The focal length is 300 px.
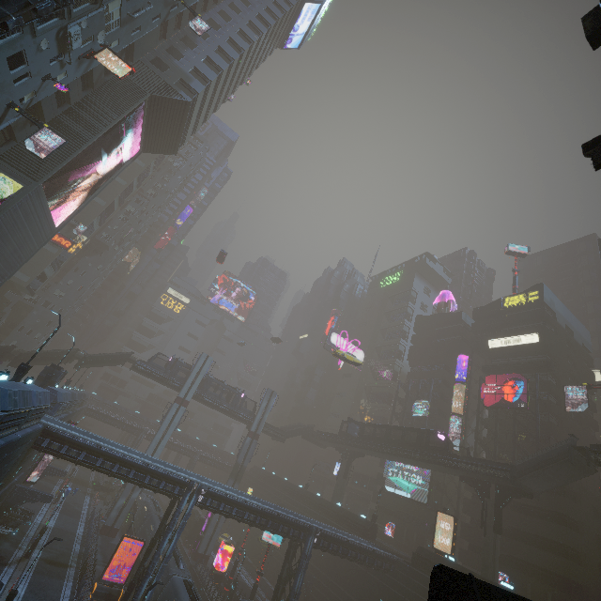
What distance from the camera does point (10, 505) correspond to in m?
29.4

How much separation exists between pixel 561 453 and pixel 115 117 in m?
54.3

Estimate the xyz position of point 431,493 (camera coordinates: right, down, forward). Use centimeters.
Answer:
(2048, 3016, 4697)

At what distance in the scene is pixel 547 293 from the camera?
51188 millimetres

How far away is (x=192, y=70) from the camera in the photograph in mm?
35406

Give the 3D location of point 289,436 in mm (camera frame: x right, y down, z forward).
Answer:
(-2109, 26501, 58688)

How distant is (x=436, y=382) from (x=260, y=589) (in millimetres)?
43906

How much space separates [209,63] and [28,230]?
93.0 feet

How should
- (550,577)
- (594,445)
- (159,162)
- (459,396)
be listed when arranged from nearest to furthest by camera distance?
(594,445) → (550,577) → (459,396) → (159,162)

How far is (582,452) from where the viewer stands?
28812 millimetres

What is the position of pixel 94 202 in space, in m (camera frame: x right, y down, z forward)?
(-37.49, -17.85, 54.66)

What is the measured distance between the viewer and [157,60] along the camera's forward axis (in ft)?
108

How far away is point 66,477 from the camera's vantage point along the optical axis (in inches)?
2223

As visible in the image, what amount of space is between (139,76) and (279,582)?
53993 mm

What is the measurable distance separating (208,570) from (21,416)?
43502 mm

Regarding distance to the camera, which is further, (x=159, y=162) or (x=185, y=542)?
(x=159, y=162)

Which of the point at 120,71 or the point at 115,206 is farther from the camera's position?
the point at 115,206

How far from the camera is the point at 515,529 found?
3778 centimetres

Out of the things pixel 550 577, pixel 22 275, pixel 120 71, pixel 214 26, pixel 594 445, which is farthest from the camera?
pixel 22 275

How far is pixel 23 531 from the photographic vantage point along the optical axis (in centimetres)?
3300

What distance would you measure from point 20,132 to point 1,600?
118ft

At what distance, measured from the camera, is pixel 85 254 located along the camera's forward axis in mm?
67000

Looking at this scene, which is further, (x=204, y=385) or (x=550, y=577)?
(x=204, y=385)
